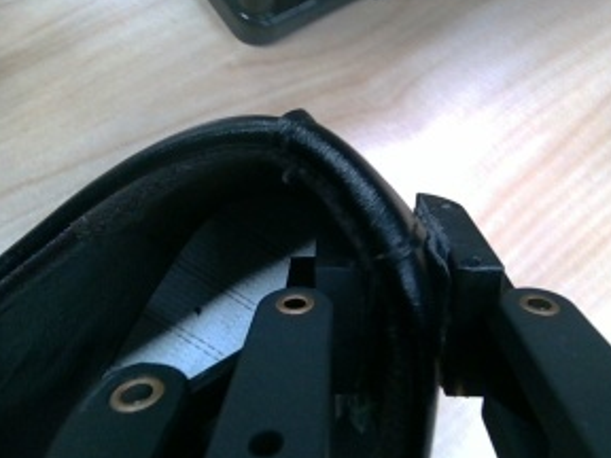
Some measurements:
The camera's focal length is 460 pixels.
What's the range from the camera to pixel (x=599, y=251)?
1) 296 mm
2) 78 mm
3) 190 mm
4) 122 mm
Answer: 3
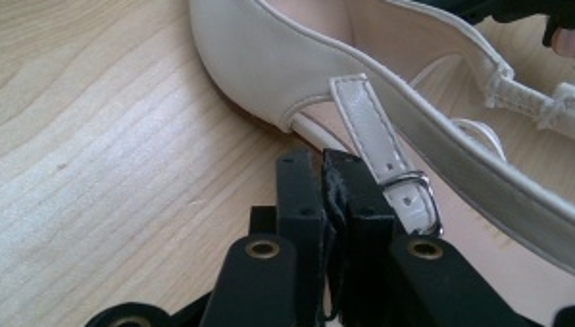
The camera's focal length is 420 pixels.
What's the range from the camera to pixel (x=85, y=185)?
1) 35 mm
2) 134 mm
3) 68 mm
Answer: 2
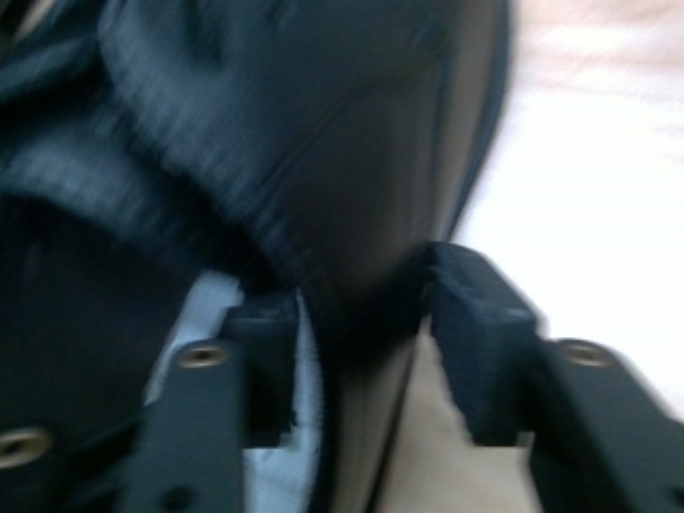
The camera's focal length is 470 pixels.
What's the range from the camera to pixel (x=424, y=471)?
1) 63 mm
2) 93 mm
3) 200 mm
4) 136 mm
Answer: 4
